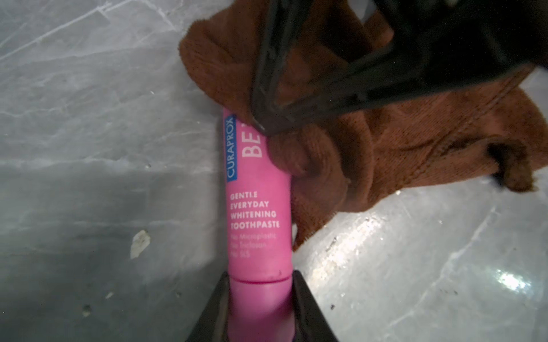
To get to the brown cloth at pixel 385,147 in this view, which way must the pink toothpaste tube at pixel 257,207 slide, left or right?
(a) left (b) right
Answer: b
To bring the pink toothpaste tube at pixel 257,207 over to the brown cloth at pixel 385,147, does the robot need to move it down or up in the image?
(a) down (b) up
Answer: b
